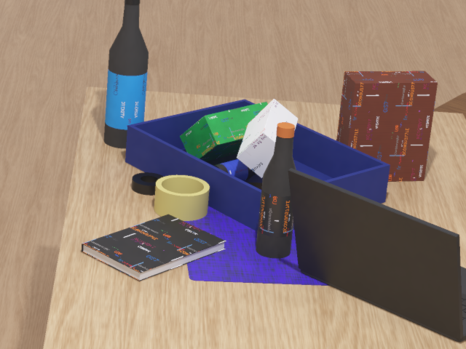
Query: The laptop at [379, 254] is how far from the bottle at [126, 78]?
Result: I get 0.78 m.
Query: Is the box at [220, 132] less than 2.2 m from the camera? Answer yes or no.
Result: No
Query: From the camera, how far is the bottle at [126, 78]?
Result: Its depth is about 3.20 m.
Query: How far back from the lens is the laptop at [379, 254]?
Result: 2.64 m or so.
